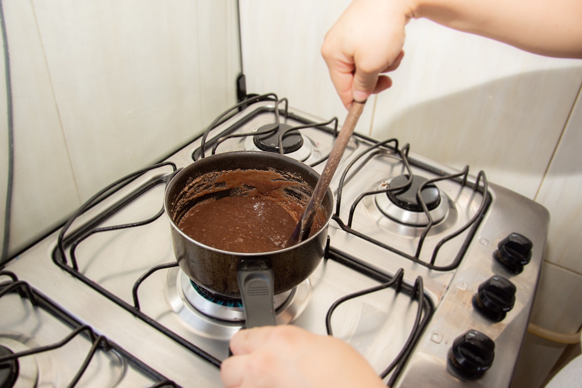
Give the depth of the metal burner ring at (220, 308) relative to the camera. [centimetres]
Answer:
The metal burner ring at (220, 308) sits about 68.0 cm away.
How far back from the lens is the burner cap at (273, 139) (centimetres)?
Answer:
Depth: 89.1 cm.
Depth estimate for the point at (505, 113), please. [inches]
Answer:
The point at (505, 113) sits about 35.3 in away.
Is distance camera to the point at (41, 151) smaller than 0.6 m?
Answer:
Nope
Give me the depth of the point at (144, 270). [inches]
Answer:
It's 28.7 in away.
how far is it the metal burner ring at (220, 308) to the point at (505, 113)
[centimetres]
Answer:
Around 50.1 cm.
